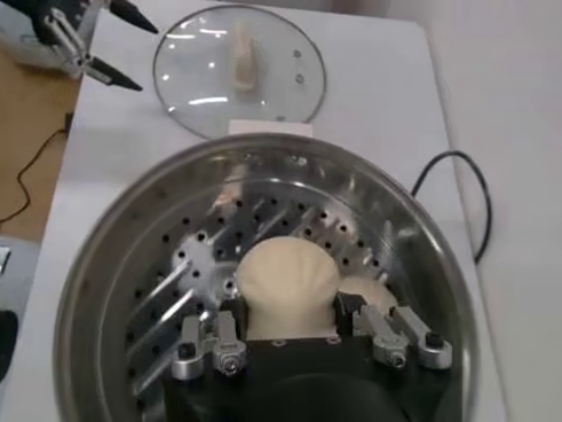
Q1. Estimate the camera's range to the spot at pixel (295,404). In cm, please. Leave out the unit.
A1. 12.6

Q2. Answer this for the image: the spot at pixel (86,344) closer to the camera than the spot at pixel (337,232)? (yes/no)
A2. yes

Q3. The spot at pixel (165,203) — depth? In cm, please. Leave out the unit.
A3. 34.1

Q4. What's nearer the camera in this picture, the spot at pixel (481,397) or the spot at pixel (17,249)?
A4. spot at pixel (481,397)

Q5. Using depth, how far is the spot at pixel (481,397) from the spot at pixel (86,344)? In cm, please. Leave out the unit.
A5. 47.3

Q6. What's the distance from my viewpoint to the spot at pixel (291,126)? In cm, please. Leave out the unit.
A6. 36.4

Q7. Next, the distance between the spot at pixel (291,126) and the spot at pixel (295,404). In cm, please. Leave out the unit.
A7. 27.9

